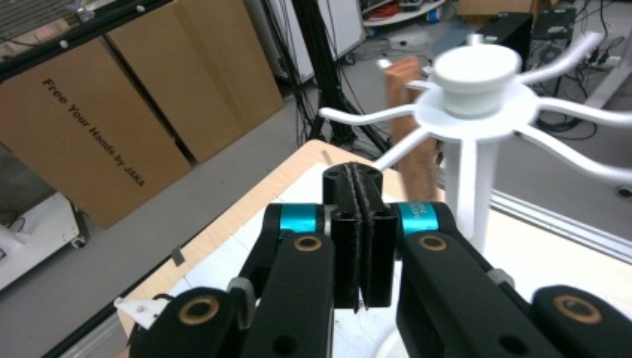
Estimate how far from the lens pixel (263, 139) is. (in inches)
I'd estimate 84 inches.
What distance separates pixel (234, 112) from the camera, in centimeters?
Maybe 213 centimeters.
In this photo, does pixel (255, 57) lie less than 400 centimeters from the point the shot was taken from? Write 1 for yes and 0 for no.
1
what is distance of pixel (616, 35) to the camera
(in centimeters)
About 177 centimeters from the camera.
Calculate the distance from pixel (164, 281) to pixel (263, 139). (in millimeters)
About 1540 millimeters.
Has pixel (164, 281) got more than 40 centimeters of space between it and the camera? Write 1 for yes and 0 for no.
1
